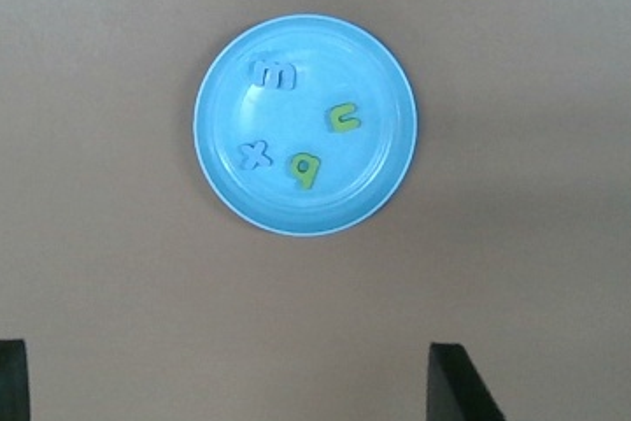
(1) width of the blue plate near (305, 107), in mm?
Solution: 198 millimeters
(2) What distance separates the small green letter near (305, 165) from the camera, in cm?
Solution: 63.2 centimeters
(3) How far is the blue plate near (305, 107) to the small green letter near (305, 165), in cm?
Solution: 5.4 centimeters
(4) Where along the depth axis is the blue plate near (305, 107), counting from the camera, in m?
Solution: 0.627 meters
